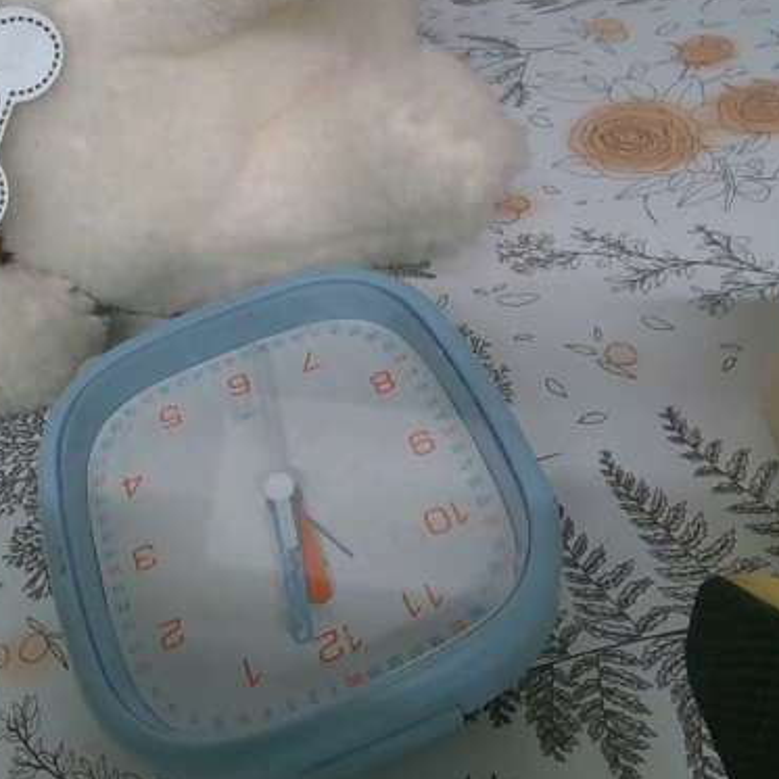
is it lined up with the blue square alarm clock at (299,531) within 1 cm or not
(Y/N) N
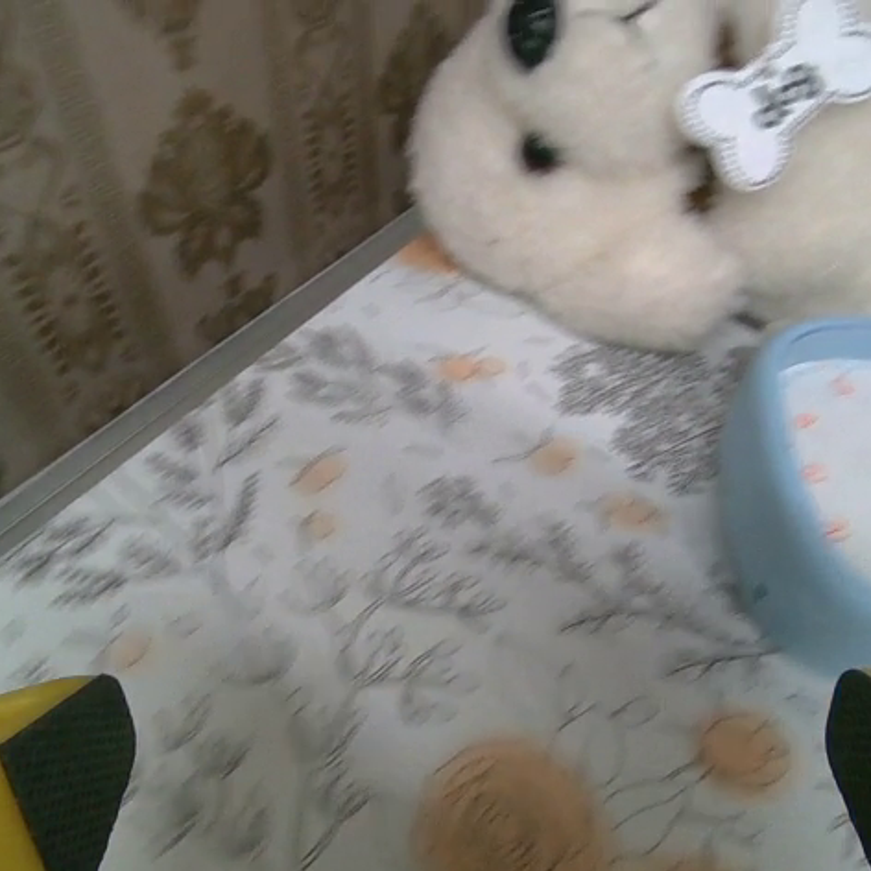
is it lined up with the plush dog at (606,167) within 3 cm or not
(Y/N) N
